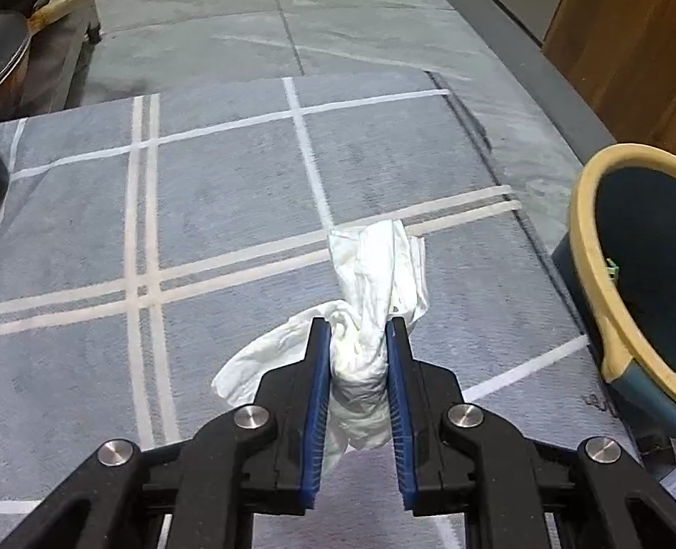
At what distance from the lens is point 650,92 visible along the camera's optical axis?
1.591ft

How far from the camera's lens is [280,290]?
25.9 centimetres

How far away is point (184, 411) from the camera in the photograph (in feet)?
0.709

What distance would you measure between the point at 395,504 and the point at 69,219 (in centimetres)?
26.9

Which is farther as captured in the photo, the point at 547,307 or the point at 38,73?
the point at 38,73

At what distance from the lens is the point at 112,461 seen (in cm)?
6.8

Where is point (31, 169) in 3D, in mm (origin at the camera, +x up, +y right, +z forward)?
(76, -244, 280)

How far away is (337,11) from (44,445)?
3.188 ft

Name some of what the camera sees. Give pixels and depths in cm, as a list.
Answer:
- crumpled white tissue (376, 283): 12.4 cm
- checked cloth (78, 261): 25.1 cm

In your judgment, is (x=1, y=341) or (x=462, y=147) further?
(x=462, y=147)

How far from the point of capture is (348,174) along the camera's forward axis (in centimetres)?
30.7

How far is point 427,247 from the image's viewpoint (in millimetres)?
281

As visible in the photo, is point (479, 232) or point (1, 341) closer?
point (1, 341)

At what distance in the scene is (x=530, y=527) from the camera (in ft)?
0.175

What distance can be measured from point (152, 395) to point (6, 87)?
0.422m

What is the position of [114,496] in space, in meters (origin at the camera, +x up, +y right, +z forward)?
(-0.037, -0.037, 0.059)

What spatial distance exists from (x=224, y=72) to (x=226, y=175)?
52.2 cm

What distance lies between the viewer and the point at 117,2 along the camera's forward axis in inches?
32.75
